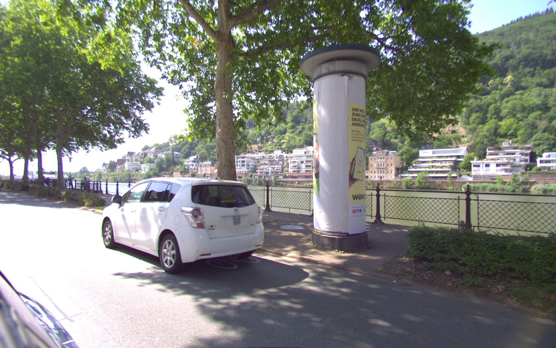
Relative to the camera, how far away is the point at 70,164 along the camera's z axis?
32.5 m

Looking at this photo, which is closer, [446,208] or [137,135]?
[446,208]

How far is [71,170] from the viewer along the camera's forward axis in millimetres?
32591

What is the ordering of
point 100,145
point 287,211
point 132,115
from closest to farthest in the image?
point 287,211
point 132,115
point 100,145

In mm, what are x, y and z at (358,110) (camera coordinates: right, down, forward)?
(1825, -1307, 6256)

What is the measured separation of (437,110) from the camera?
10.9 metres

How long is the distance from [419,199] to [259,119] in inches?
337

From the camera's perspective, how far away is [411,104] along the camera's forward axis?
10.9m

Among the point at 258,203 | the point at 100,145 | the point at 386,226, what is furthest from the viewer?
the point at 100,145

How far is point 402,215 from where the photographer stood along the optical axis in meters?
8.95

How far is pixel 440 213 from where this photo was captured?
8.35m

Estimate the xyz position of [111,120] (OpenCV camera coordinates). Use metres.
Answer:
(-19.60, -6.16, 34.96)

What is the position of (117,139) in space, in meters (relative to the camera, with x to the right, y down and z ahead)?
(-18.43, -3.90, 34.15)

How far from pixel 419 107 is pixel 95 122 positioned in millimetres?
37050

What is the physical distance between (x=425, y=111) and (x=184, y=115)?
1072 cm

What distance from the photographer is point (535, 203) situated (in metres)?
6.95

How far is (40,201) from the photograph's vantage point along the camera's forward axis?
22481 mm

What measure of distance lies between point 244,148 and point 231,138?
13.6 ft

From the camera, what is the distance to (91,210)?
15.8 metres

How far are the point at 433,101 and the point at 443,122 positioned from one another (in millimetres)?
1362

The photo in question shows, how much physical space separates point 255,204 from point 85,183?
119ft

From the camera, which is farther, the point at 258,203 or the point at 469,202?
the point at 469,202

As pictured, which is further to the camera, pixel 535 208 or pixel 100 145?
pixel 100 145
